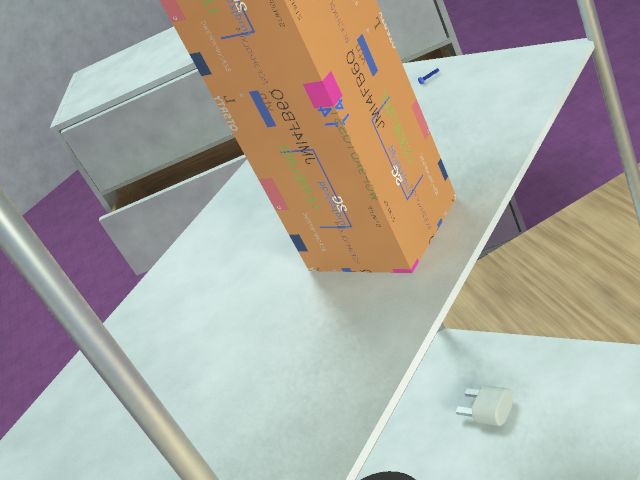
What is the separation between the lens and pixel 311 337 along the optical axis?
1.549 ft

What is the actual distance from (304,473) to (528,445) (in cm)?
40.5

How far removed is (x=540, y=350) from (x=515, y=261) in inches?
5.92

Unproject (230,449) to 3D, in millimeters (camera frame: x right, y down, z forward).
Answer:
(-44, 103, 429)

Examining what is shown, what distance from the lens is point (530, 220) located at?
227.2cm

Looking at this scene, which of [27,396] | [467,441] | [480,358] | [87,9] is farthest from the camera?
[87,9]

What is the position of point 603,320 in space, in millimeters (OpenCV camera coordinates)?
(271, 77, 835)

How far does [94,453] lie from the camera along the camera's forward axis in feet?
1.547

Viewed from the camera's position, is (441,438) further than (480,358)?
No

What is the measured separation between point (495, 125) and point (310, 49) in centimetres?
19.9

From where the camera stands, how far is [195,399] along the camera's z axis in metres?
0.472

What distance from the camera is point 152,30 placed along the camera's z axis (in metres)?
4.122

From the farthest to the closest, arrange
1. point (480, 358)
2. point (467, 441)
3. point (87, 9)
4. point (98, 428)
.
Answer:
point (87, 9) > point (480, 358) > point (467, 441) > point (98, 428)

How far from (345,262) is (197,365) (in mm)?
102

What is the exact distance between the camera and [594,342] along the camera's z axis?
0.810 meters

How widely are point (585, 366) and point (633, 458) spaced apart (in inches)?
4.43

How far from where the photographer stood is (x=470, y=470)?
754 mm

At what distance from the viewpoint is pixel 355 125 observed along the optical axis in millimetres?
436

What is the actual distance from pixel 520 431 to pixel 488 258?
0.261m

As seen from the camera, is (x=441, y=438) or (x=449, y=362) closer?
(x=441, y=438)

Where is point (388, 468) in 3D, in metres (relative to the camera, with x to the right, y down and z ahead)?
(0.062, 0.208, 0.794)

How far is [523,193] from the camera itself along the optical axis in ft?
7.801

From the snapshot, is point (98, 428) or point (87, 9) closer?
point (98, 428)
